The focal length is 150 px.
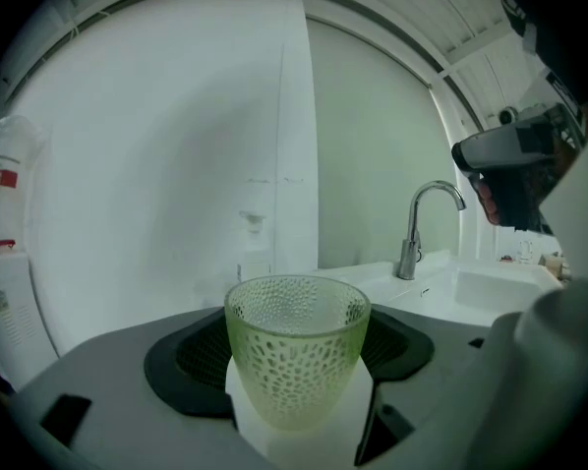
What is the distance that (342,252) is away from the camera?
0.527 metres

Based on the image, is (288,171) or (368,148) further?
(368,148)

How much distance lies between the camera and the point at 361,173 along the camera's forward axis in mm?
541

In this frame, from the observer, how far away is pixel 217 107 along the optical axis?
0.817 feet

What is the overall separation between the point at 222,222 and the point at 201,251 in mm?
71

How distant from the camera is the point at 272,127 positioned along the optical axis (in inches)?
11.26

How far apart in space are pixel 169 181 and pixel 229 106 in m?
0.211

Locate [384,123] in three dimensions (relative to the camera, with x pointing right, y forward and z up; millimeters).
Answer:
(467, 580, 574)

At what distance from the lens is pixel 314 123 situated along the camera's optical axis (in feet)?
1.018

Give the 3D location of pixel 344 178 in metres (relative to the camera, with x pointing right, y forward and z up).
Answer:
(0.190, 0.520, 0.213)

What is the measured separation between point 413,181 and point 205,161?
917 mm

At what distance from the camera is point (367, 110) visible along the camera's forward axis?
547 millimetres

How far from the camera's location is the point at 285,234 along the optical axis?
305 millimetres

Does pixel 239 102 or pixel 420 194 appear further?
pixel 420 194

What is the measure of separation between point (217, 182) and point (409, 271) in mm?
503

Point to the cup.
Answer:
(295, 345)

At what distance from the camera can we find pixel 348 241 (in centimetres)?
53.3
